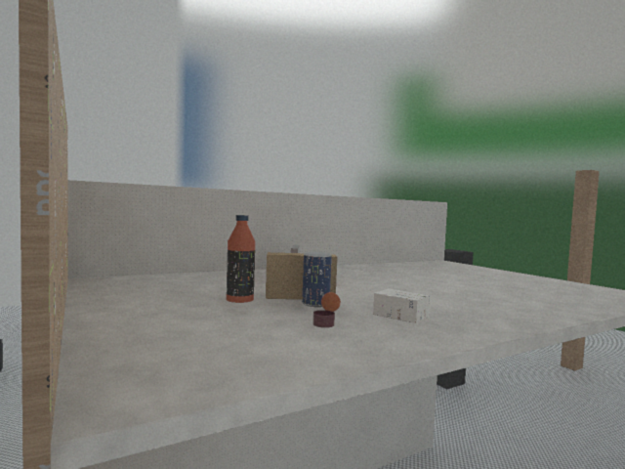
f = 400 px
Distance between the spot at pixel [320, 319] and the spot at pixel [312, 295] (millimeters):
155
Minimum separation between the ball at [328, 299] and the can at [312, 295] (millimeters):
17
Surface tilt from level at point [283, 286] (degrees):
90
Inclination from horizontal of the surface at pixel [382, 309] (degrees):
90
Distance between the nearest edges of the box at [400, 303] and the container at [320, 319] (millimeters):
121
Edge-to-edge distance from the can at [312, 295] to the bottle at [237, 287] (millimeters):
118
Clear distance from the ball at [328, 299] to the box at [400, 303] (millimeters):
72
